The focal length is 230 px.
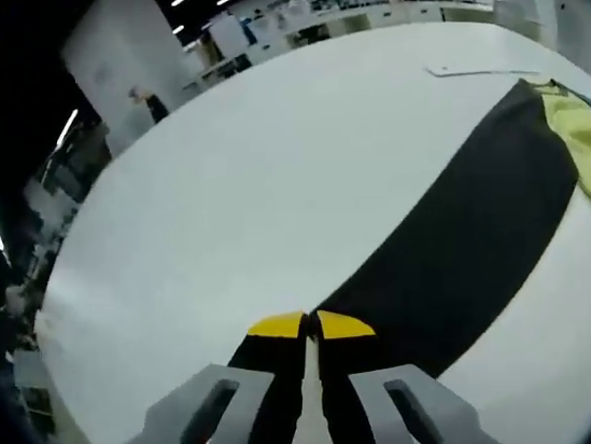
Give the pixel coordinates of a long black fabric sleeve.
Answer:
(462, 252)

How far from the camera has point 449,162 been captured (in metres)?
0.170

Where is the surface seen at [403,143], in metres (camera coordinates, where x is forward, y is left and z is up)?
(0.206, -0.109, 0.080)

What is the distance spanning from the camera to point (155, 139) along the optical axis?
71.6 centimetres

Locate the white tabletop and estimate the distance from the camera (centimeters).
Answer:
[256, 177], 27.3 centimeters

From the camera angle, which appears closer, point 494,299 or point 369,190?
point 494,299

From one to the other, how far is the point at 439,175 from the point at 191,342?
268 mm

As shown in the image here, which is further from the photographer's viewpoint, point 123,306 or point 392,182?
point 123,306

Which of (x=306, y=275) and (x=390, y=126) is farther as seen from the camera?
(x=390, y=126)

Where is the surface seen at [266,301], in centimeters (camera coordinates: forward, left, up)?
(17.5, 2.4, -6.3)

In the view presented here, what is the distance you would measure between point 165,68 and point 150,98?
1.686ft

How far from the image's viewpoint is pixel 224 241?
0.235 m

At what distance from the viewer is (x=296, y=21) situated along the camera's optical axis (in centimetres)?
147.9

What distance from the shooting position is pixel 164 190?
38.3cm

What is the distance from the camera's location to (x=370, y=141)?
0.227 m

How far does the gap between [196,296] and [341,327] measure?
169 mm

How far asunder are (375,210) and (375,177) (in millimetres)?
37

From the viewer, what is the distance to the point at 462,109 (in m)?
0.199

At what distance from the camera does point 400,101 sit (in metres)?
0.249
